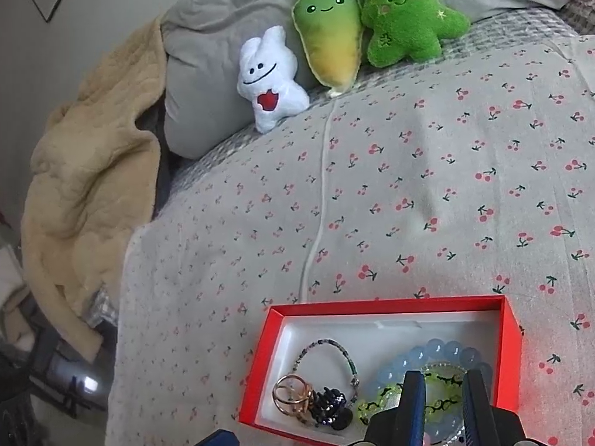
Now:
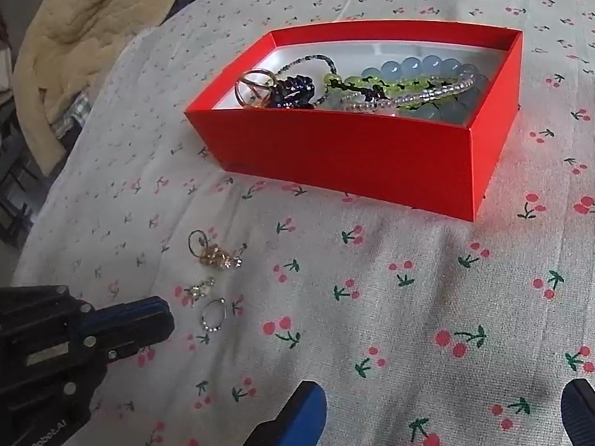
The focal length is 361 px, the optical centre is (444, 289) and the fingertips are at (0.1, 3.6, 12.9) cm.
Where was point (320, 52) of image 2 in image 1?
[329, 334]
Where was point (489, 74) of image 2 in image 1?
[492, 357]
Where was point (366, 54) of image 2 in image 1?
[371, 329]
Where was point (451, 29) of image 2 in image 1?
[441, 302]
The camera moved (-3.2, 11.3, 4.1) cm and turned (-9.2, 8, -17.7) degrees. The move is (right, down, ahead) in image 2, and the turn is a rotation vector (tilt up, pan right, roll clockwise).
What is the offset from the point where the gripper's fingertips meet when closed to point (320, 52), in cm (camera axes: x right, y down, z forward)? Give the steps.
Match in image 1: (329, 334)
Lens distortion: too large to triangulate
Depth ≈ 18.3 cm
Right of the camera ≈ -7.9 cm
Down from the camera ≈ -15.1 cm
Offset = (right, down, depth) - fingertips = (-7.9, -15.1, 18.3) - (0.1, 3.6, 12.9) = (-8.0, -18.7, 5.4) cm
Between the fingers? no
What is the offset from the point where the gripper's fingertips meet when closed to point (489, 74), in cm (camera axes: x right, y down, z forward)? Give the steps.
Match in image 1: (492, 357)
Lens distortion: too large to triangulate
Depth ≈ 15.3 cm
Right of the camera ≈ 2.2 cm
Down from the camera ≈ -10.6 cm
Offset = (right, down, depth) - fingertips = (2.2, -10.6, 15.3) - (0.1, 3.6, 12.9) = (2.1, -14.2, 2.4) cm
Between the fingers? no
